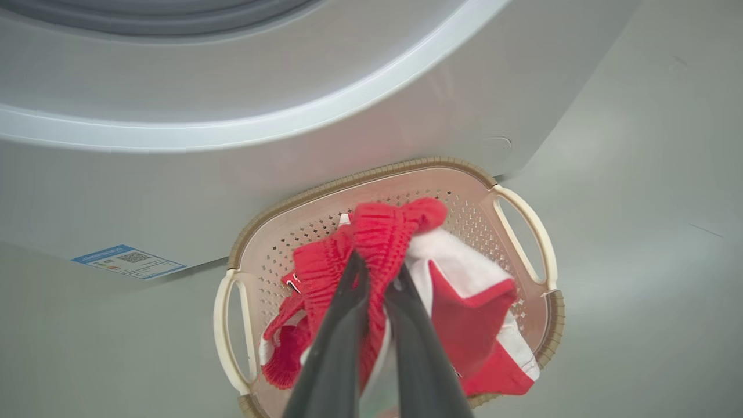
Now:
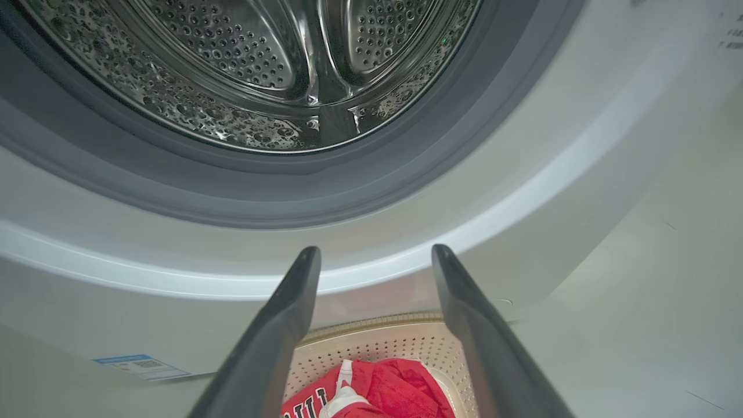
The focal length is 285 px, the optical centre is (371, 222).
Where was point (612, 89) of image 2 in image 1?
out of view
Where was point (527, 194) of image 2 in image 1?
out of view
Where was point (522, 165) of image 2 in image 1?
out of view
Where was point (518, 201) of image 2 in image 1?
out of view
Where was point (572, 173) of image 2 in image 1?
out of view
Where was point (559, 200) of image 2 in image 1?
out of view
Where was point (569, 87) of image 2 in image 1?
out of view
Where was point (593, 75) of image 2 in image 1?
out of view
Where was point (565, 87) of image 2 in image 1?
out of view
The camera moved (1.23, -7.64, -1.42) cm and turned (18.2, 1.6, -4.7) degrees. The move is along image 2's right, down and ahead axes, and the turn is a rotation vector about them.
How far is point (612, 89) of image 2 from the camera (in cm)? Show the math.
In image 1: out of view, so can't triangulate
Depth ≈ 16.0 cm
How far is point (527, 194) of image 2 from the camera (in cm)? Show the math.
In image 1: out of view, so can't triangulate
Depth ≈ 22.4 cm
